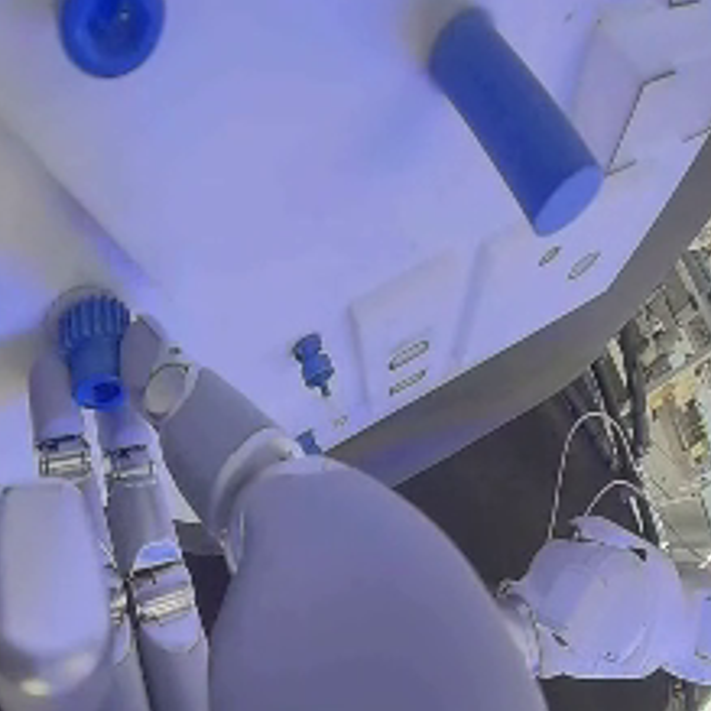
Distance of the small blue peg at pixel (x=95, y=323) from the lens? approx. 106mm
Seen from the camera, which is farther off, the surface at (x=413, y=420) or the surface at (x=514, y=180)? the surface at (x=413, y=420)
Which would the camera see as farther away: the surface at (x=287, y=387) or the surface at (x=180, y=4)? the surface at (x=287, y=387)
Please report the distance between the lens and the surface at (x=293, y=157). approx. 103mm
